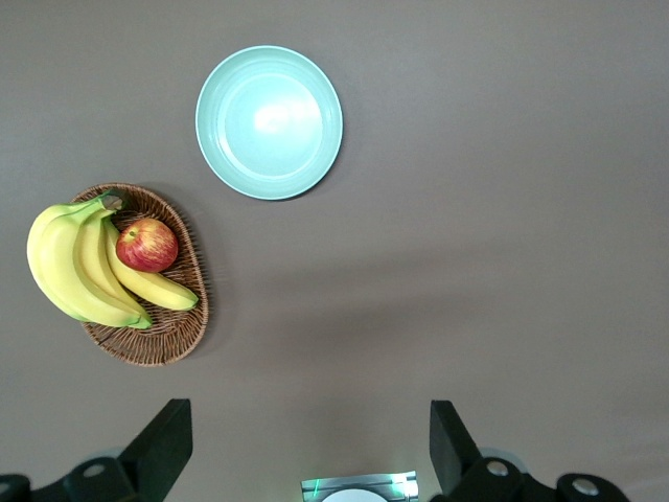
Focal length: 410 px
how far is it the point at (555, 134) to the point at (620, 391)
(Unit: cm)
41.0 centimeters

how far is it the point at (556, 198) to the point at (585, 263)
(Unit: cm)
10.7 centimeters

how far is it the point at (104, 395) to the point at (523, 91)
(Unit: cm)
79.4 centimeters

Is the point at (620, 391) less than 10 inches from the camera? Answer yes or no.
no

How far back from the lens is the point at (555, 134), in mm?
542 millimeters

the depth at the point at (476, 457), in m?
0.114 meters

